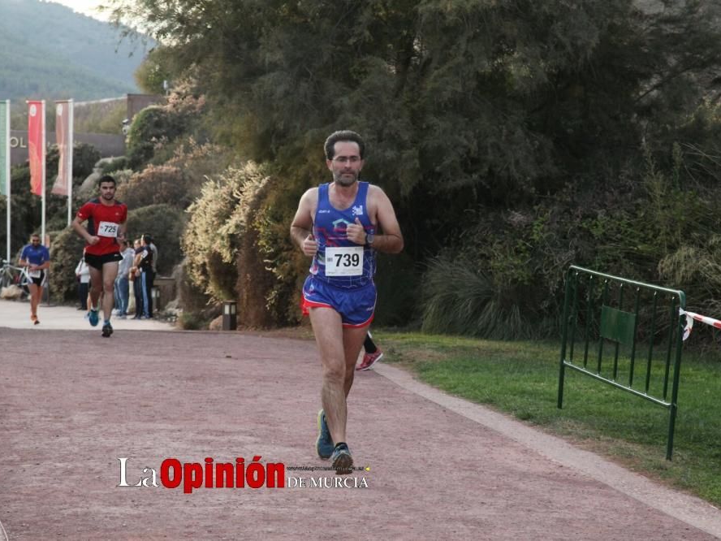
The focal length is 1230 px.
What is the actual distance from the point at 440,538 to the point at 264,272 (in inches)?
690

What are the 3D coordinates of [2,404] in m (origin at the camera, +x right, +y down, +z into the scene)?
(-2.67, 1.01, 9.24)

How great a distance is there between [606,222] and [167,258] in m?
23.3

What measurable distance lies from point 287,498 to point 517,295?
11185mm

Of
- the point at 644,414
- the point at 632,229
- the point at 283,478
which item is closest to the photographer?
the point at 283,478

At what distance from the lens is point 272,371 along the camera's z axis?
41.2 feet

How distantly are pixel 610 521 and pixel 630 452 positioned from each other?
7.38 feet

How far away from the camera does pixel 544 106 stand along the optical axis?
19428mm

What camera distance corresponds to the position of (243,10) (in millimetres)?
18209

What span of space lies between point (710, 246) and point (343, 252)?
31.3 ft

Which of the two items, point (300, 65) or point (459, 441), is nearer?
point (459, 441)

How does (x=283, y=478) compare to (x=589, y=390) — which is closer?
(x=283, y=478)

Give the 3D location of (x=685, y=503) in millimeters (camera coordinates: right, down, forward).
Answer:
(1862, 1332, 7056)

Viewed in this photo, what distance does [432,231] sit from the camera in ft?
67.0

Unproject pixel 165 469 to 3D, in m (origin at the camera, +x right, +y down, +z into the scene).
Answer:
(-1.11, 1.13, 7.00)

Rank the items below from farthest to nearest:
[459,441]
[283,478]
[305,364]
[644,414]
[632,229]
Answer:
1. [632,229]
2. [305,364]
3. [644,414]
4. [459,441]
5. [283,478]

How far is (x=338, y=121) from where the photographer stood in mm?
17314

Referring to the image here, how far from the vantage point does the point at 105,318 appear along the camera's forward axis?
1514 cm

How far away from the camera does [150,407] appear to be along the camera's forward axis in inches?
371

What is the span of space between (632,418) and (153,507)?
202 inches

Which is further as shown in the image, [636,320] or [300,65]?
[300,65]

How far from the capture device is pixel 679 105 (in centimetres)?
1877

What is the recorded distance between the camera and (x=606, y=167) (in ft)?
60.9
